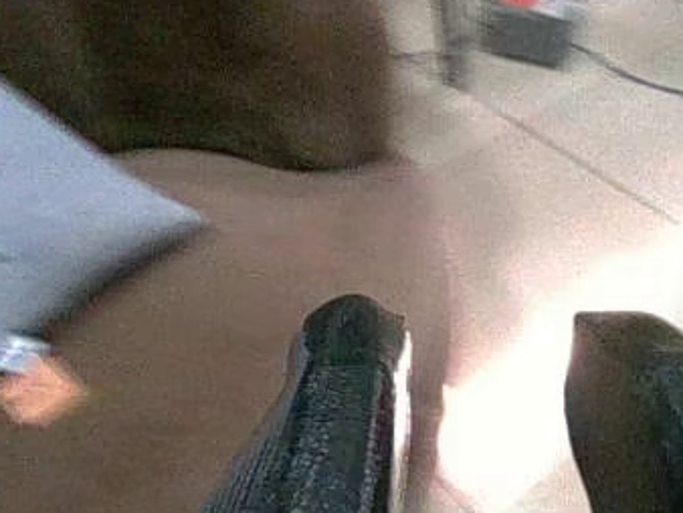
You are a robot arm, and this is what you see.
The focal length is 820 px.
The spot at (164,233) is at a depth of 69.6 centimeters.
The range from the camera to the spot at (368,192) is 80.0 centimeters.
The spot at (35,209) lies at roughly 62.6 centimeters from the camera.
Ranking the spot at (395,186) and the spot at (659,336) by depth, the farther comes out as the spot at (395,186).
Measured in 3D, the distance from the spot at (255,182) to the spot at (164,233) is 16.0 centimeters.
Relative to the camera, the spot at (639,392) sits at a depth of 7.3 centimeters.
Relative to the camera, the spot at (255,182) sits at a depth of 83.4 centimeters.
